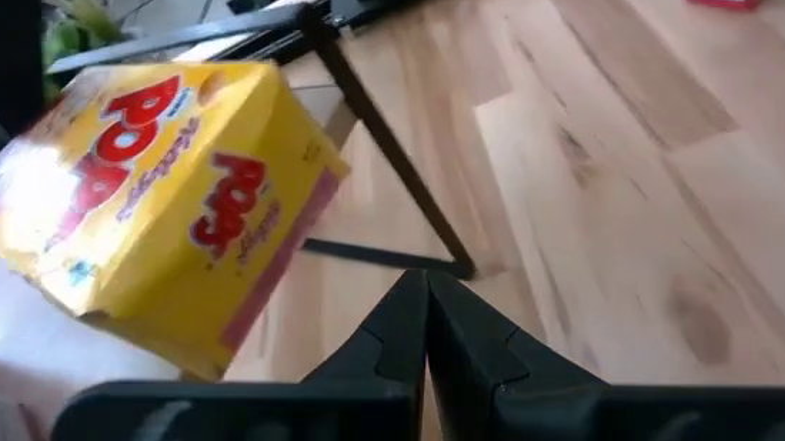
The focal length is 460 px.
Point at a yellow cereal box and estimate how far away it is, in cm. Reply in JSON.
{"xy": [150, 200], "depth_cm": 10.1}
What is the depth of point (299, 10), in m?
0.14
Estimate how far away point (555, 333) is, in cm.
23.2
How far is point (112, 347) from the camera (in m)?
0.14
